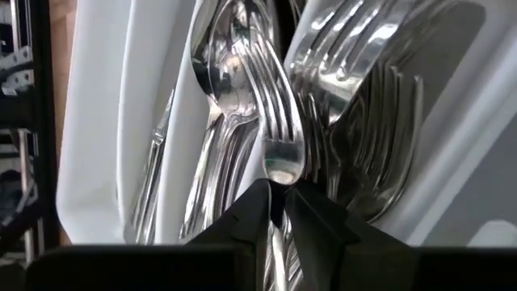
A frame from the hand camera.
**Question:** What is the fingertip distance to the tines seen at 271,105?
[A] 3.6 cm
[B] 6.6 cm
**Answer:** A

